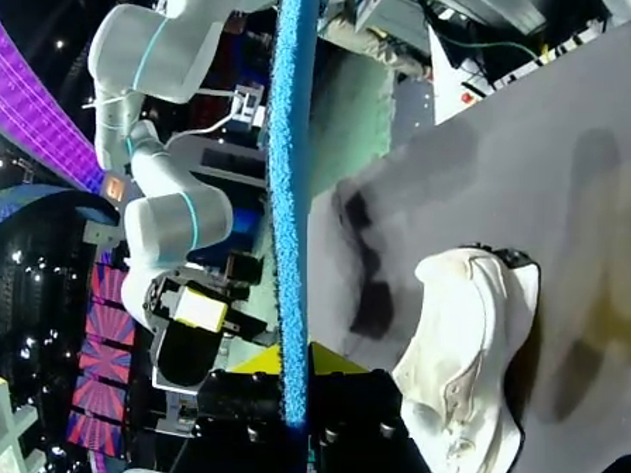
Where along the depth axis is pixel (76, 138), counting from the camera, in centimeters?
Looks like 418.7 centimeters.
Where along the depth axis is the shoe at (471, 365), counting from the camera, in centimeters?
Looks like 18.5 centimeters.
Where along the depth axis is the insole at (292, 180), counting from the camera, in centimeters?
Looks like 6.5 centimeters.
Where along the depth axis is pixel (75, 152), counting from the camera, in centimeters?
Looks like 433.0 centimeters.
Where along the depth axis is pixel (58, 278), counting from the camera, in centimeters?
Looks like 473.1 centimeters.
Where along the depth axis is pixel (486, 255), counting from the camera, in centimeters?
Looks like 23.2 centimeters.
